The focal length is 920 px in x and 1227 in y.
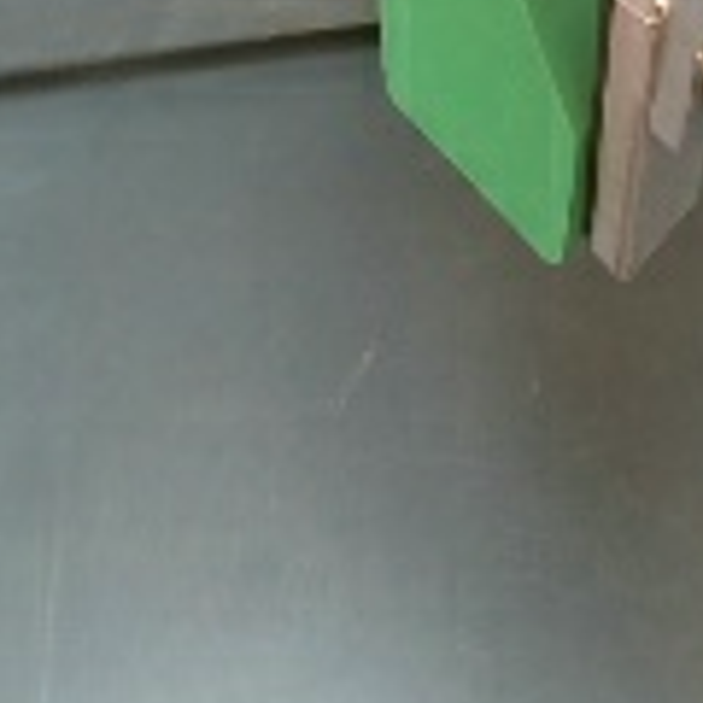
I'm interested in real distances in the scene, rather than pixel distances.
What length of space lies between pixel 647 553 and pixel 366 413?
74 mm

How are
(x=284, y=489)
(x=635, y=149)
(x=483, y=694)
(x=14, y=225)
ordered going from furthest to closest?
(x=14, y=225) → (x=284, y=489) → (x=483, y=694) → (x=635, y=149)

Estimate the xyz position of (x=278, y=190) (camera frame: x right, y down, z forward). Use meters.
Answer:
(-0.020, -0.035, 0.268)

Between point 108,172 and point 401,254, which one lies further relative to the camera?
point 108,172

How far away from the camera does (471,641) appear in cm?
20.5

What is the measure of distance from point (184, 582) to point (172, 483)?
2.0cm

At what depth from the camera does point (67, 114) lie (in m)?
0.292

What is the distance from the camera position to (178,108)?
288 millimetres

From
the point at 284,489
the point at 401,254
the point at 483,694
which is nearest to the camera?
the point at 483,694

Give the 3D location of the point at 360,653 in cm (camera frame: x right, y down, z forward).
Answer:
(0.3, 5.0, 20.8)

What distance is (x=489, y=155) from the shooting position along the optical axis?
136 millimetres

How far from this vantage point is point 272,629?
21.3 cm

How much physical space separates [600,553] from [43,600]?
12.9cm

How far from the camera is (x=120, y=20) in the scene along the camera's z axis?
0.287 metres

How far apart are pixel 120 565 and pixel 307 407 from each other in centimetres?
5.1

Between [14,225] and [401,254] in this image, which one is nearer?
[401,254]

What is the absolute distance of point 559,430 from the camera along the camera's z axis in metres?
0.224

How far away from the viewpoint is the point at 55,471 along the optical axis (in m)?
0.238

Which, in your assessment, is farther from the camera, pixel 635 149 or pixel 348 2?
pixel 348 2

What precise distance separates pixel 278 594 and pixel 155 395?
0.054 m

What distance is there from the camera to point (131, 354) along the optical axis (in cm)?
25.0

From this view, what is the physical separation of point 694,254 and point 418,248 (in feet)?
0.250

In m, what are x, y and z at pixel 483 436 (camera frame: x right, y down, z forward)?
(0.033, 0.016, 0.226)
